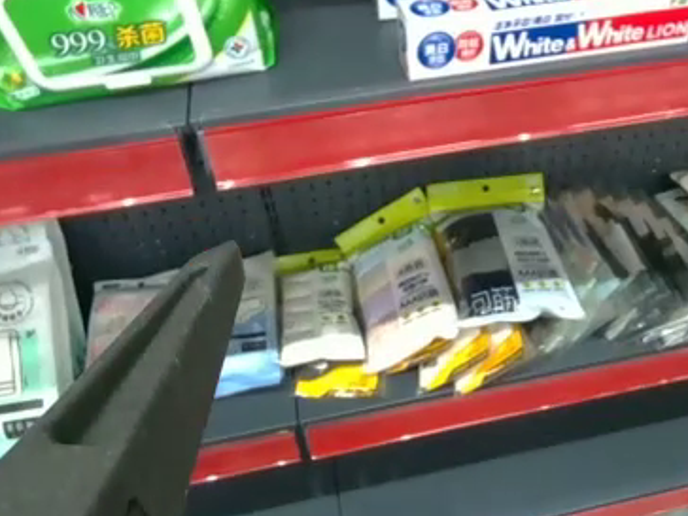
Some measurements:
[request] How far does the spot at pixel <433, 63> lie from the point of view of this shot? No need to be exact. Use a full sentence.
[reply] Seen from the camera, the spot at pixel <433, 63> lies at a depth of 41 centimetres.
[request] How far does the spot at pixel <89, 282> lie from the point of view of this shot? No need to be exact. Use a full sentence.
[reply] Seen from the camera, the spot at pixel <89, 282> lies at a depth of 87 centimetres.
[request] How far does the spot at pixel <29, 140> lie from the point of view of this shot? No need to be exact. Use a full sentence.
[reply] Seen from the camera, the spot at pixel <29, 140> lies at a depth of 43 centimetres.
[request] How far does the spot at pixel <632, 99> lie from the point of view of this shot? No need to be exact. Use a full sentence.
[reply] Seen from the camera, the spot at pixel <632, 99> lies at a depth of 42 centimetres.
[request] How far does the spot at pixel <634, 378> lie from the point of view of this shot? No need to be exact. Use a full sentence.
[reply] Seen from the camera, the spot at pixel <634, 378> lies at a depth of 69 centimetres.
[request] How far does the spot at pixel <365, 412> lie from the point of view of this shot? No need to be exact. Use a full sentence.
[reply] Seen from the camera, the spot at pixel <365, 412> lies at a depth of 71 centimetres.
